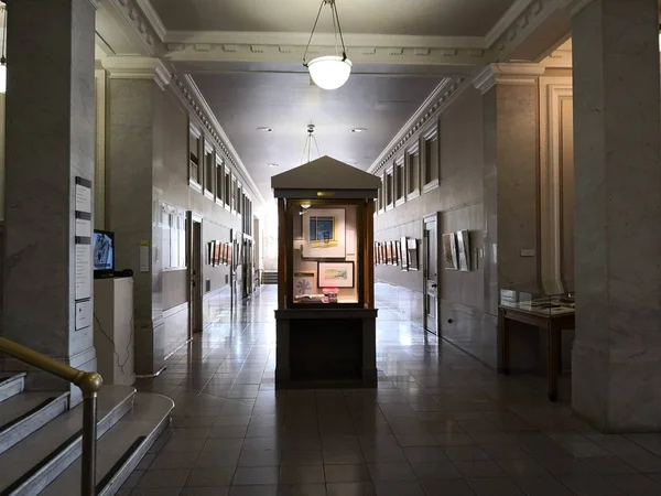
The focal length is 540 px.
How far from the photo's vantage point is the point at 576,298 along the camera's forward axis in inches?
197

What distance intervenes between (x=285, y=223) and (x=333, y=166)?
85 centimetres

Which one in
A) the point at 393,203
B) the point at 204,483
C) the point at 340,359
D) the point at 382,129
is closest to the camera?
the point at 204,483

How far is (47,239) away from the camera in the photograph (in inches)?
174

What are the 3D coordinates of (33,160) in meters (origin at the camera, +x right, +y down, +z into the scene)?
(-2.45, -0.72, 4.42)

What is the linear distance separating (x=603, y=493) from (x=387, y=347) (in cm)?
547

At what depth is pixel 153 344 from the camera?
684cm

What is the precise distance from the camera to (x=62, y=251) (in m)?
4.42

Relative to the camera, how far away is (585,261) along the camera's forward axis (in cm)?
484

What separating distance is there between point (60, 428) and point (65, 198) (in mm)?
1806

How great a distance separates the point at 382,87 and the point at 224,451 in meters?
6.40

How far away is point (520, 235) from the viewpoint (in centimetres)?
699

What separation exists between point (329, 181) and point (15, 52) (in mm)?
3199

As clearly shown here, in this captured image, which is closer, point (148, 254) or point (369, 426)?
point (369, 426)

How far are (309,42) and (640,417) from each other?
5.53 m

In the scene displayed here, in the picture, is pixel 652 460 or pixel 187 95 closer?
pixel 652 460

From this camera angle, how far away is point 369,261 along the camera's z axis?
20.5ft

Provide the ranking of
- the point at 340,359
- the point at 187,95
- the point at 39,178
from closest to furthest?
the point at 39,178 < the point at 340,359 < the point at 187,95

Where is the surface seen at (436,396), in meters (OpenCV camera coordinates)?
(1.14, 1.59, 5.75)

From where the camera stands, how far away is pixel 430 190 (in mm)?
10391

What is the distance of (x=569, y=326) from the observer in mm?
5621

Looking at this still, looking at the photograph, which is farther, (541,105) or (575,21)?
(541,105)

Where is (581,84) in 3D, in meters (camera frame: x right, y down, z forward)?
(2.29, -1.49, 4.90)
